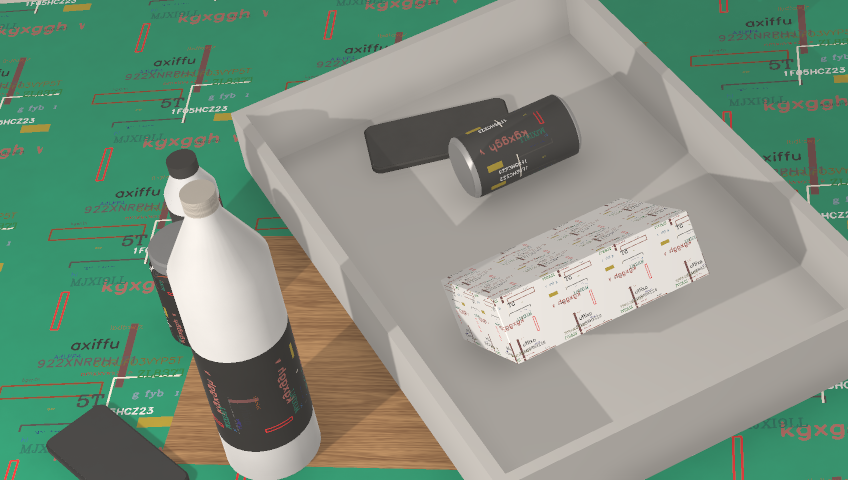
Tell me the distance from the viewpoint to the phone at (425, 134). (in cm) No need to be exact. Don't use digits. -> two hundred thirteen centimetres
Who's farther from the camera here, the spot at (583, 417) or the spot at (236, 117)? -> the spot at (236, 117)
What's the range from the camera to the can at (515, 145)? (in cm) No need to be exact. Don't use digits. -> two hundred three centimetres
